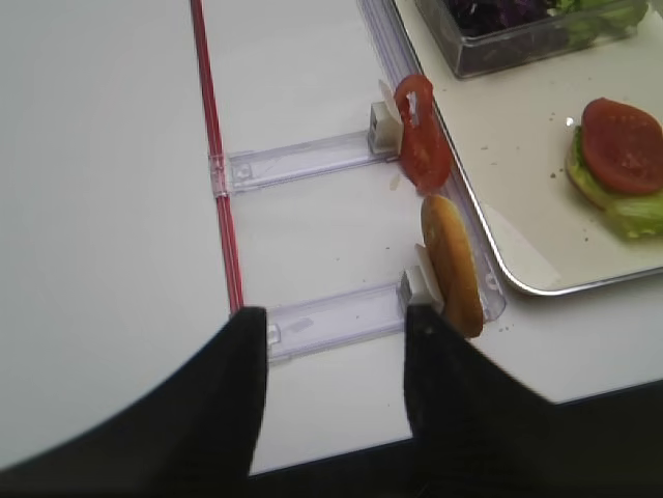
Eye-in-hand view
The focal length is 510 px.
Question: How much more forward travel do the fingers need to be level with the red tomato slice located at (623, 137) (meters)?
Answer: around 0.266 m

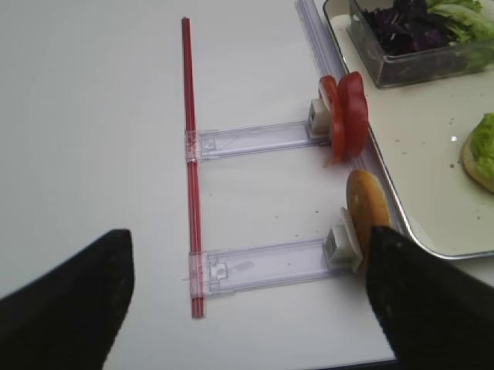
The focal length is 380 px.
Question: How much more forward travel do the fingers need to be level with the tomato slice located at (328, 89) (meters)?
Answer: around 0.265 m

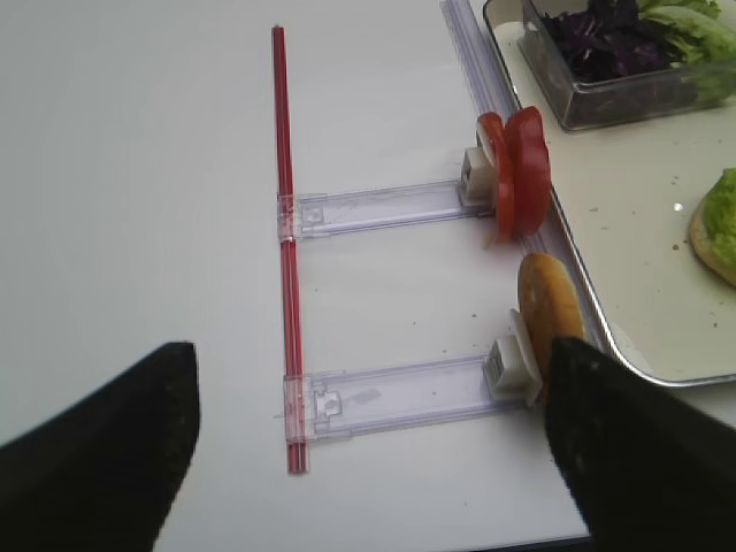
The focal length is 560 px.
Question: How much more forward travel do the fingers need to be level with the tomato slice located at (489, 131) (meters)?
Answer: around 0.267 m

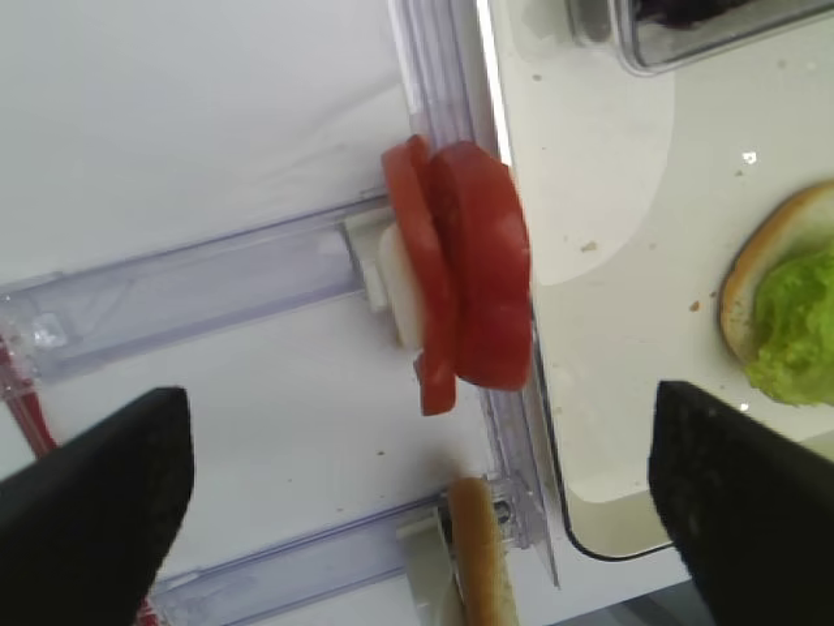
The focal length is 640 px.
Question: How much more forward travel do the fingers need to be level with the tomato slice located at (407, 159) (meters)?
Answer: around 0.088 m

